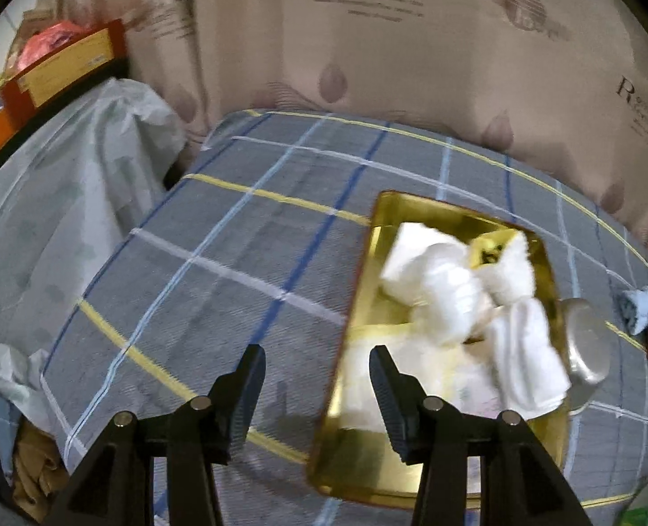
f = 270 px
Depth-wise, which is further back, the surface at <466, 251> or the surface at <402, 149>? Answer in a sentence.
Of the surface at <466, 251> and the surface at <402, 149>, the camera is farther from the surface at <402, 149>.
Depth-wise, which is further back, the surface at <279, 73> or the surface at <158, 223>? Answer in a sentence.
Of the surface at <279, 73> and the surface at <158, 223>, the camera is farther from the surface at <279, 73>.
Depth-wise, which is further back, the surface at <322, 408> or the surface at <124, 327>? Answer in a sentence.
Of the surface at <322, 408> and the surface at <124, 327>, the camera is farther from the surface at <124, 327>.
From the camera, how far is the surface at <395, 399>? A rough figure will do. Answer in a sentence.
From the viewpoint of this photo, the surface at <395, 399> is 3 inches away.
